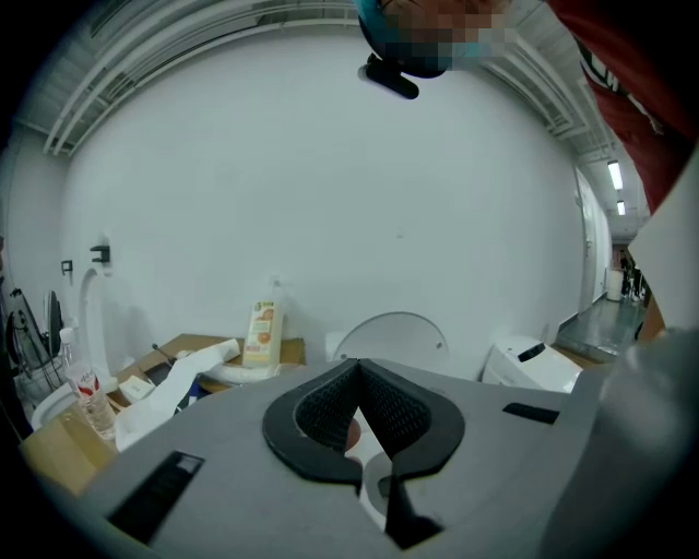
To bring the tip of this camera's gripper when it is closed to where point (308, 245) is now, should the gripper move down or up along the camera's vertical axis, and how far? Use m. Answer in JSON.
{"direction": "up", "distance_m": 0.174}

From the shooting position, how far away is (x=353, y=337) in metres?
0.392

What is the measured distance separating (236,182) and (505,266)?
133.5cm

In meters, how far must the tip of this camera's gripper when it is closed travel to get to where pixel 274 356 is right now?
0.413

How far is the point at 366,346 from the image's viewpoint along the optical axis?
0.395 metres

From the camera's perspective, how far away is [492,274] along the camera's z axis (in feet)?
2.275

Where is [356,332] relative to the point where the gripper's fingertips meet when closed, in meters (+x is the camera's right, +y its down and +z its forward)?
(0.003, 0.079, 0.284)

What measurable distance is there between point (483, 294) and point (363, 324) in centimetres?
69.2

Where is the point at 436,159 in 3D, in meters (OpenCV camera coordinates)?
(0.383, -0.543, 0.609)

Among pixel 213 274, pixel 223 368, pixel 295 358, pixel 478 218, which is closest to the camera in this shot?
pixel 223 368

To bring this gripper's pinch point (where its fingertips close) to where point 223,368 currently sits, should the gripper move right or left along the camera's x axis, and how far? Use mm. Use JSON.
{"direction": "left", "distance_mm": 351}

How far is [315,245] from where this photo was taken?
0.578 metres

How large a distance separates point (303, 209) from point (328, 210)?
92 millimetres

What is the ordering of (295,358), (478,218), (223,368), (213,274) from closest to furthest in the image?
(223,368) → (295,358) → (213,274) → (478,218)

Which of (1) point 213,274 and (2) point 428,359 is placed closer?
(2) point 428,359

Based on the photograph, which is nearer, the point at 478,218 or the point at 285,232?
the point at 285,232

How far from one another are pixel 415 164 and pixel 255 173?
2.160 feet

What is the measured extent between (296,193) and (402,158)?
461 mm

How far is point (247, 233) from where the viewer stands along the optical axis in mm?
541

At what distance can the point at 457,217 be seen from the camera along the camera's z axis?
2.109ft

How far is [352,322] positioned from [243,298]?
0.429m

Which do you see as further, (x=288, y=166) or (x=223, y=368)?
(x=288, y=166)

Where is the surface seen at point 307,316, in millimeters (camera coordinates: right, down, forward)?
(-167, 140, 596)

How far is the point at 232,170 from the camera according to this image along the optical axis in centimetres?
50.6

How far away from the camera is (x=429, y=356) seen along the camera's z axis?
0.411 metres

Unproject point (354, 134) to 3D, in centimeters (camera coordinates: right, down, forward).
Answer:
(0.9, -59.8, 55.6)

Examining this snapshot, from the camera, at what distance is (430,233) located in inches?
24.84
